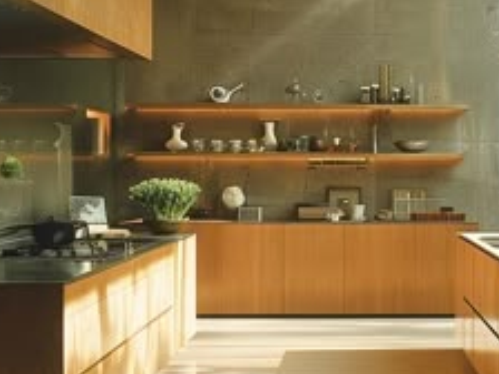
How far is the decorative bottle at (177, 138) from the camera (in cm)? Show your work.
Edges: (176, 121), (176, 152)
Physical size ≈ 23.4 cm
Size in the image = 152 - 121 = 31 px
Focal length ≈ 1460 px
Distance = focal length × physical size / size in the image = 1460 × 23.4 / 31 = 1102.1 cm
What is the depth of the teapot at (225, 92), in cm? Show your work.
Edges: (207, 92), (243, 89)
Physical size ≈ 27.8 cm
Size in the image = √((243 - 207)² + (92 - 89)²) = 36 px
Distance = focal length × physical size / size in the image = 1460 × 27.8 / 36 = 1127.4 cm
